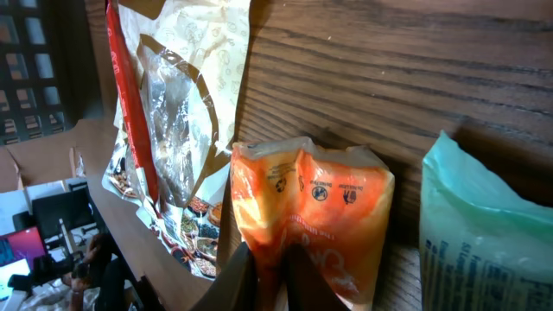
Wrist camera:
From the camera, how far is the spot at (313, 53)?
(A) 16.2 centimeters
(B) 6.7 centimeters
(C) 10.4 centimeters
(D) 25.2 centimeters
C

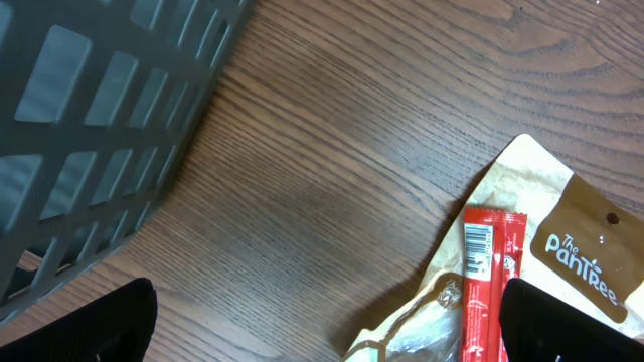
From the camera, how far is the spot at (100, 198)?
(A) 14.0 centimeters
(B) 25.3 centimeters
A

